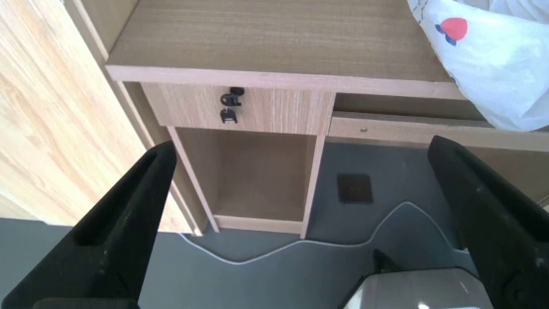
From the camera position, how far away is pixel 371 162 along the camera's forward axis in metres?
1.19

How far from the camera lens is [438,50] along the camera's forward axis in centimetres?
38.5

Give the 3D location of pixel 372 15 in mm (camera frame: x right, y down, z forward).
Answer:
(149, -214, 510)

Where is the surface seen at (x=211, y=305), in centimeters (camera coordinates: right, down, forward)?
(-18.5, 44.0, 92.4)

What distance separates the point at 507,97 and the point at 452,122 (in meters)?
0.17

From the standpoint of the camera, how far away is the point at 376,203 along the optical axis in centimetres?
110.3

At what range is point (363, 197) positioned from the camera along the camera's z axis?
3.649 ft

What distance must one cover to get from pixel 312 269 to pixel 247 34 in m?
0.75

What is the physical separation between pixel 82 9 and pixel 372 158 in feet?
3.33

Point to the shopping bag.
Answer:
(508, 48)

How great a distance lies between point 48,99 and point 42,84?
0.04 metres

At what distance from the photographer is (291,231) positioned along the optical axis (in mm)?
1015

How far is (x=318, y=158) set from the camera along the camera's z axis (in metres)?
0.65

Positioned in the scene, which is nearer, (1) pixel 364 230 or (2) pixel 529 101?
(2) pixel 529 101

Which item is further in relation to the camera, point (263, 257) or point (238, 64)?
point (263, 257)

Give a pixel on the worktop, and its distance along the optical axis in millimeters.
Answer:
(271,29), 490 millimeters

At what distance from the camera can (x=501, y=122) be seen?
1.266 feet

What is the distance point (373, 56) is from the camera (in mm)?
459

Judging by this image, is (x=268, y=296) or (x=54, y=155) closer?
(x=54, y=155)
